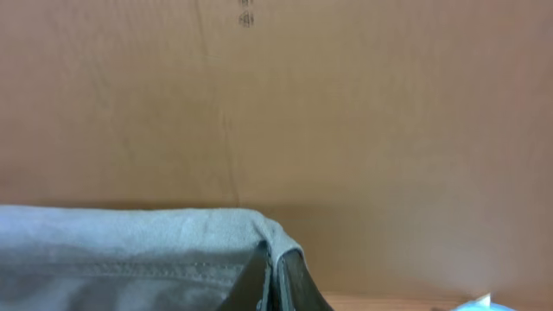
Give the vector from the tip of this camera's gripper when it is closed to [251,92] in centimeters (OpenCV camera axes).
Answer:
(-2.7, -10.7, 23.4)

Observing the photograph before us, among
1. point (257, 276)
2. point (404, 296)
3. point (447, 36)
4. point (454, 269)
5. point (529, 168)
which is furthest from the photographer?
point (404, 296)

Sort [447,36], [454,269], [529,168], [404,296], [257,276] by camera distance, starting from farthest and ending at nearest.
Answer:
[404,296] → [454,269] → [529,168] → [447,36] → [257,276]

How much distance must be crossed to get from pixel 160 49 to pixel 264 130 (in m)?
0.150

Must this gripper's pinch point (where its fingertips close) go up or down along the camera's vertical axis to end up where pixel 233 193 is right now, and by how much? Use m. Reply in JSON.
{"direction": "down", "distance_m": 0.026}

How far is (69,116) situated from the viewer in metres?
0.365

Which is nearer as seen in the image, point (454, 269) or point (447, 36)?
point (447, 36)

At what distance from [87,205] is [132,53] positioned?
1.000 ft

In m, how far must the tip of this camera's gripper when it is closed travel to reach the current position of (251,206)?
0.359

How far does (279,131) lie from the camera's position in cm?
35.8

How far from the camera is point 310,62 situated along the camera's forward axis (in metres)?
0.302

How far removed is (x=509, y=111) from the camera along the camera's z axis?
0.316 m

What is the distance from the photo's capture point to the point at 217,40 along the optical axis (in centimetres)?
29.5

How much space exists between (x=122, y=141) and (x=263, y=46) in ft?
0.778

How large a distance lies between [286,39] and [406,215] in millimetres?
322

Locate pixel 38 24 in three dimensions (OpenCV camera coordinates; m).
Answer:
(-0.252, -0.139, 0.297)

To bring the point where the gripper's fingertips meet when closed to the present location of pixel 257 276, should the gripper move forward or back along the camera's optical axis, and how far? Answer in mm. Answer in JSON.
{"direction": "back", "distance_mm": 27}

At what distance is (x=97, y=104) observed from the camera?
13.81 inches

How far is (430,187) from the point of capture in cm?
39.3

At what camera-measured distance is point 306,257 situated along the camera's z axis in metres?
0.516

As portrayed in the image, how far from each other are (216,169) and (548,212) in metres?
0.484

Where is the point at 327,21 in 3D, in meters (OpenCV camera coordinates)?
(0.053, -0.132, 0.276)

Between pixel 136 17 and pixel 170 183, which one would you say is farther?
pixel 170 183

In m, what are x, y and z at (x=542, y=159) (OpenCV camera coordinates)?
(0.339, 0.006, 0.351)

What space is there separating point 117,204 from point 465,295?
668 mm

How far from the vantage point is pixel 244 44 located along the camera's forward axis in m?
0.296

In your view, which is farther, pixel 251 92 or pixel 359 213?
pixel 359 213
